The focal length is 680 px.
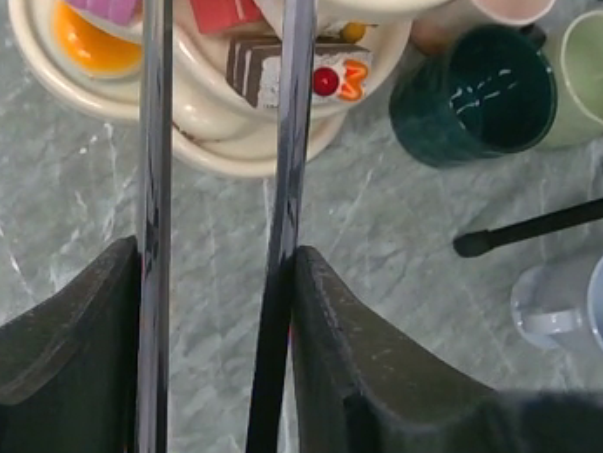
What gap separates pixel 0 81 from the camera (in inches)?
16.69

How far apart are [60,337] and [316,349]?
35 mm

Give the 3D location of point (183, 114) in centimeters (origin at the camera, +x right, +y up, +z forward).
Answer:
(-7.7, 7.3, 43.6)

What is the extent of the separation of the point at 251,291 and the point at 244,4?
21.6cm

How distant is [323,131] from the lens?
0.48 m

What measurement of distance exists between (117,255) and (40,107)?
1.112 ft

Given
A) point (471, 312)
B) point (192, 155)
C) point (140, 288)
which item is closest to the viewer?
point (140, 288)

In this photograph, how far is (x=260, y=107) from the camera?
31.6 cm

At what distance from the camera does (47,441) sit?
77 millimetres

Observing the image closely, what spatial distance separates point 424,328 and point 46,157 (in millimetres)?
294

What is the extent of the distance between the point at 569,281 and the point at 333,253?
0.526 feet

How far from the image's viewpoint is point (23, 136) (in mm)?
426

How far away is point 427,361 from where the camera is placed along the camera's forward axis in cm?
8.7

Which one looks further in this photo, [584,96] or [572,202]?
[572,202]

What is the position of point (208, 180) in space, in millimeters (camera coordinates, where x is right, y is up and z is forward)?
(-65, 32, 468)

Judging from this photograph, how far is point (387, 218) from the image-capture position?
1.685 ft

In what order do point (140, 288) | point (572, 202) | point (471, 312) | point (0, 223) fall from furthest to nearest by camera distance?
point (572, 202)
point (471, 312)
point (0, 223)
point (140, 288)

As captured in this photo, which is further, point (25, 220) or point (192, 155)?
point (192, 155)

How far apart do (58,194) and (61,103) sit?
6.1cm

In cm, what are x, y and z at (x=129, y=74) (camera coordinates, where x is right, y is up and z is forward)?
(-11.2, 9.9, 43.1)

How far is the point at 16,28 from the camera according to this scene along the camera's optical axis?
0.42 meters

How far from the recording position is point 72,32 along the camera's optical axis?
0.41m

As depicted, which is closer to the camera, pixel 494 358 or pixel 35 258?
pixel 35 258
